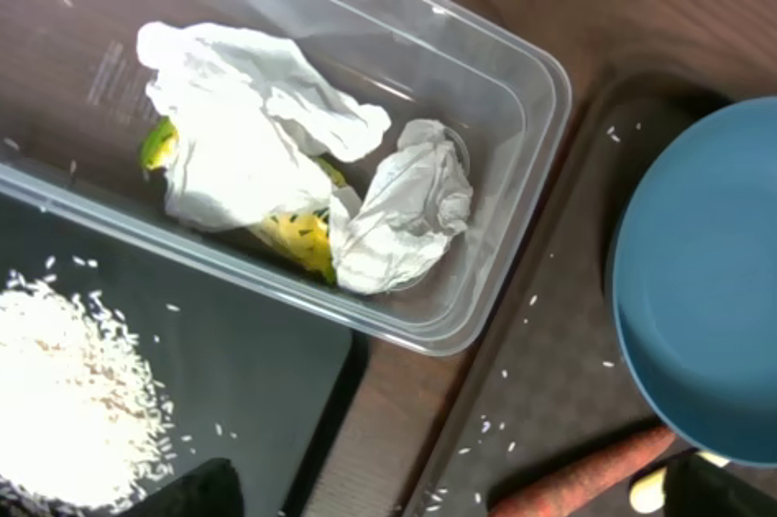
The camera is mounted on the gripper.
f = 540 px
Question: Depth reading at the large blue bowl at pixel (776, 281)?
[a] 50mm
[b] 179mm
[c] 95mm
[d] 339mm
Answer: d

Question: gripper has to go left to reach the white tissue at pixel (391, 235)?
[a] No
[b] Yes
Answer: b

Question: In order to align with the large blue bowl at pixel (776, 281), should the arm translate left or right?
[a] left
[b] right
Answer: b

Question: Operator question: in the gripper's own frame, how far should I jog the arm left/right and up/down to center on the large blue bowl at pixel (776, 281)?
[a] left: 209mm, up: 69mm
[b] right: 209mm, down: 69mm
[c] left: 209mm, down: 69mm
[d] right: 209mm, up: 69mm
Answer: b

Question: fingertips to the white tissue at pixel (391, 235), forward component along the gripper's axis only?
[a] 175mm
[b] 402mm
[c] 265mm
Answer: a

